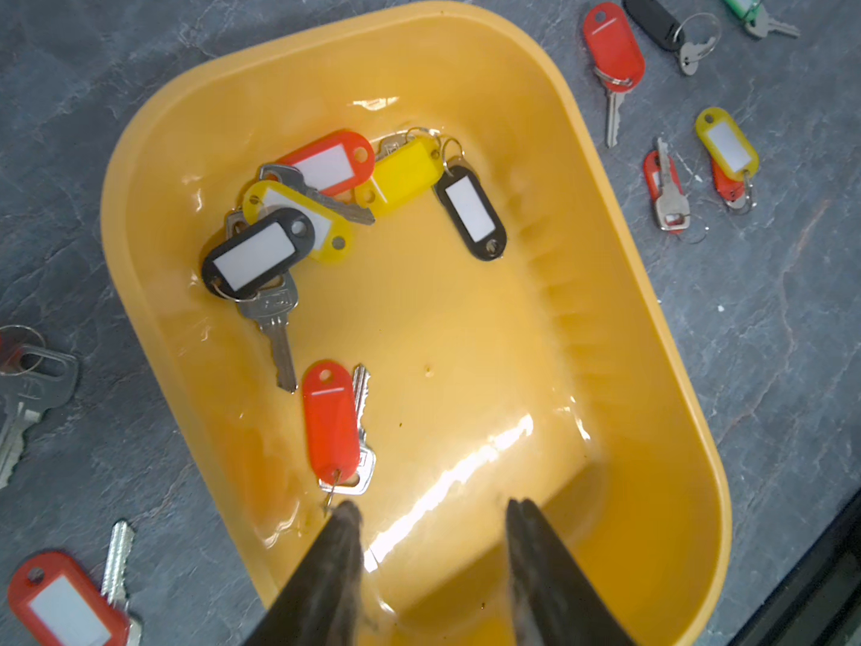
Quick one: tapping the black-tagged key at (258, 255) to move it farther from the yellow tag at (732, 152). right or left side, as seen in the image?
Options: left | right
right
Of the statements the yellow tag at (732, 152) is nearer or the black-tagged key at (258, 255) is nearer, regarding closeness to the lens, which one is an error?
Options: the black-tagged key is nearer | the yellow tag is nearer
the yellow tag is nearer
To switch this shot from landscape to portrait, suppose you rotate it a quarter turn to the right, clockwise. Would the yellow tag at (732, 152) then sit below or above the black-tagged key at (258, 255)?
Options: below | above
below
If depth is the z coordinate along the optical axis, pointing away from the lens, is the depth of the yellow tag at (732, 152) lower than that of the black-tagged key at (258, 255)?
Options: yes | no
no
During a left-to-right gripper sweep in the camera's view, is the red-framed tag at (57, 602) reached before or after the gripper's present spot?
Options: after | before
before
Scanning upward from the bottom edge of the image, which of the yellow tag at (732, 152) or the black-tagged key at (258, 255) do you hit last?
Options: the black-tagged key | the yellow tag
the yellow tag
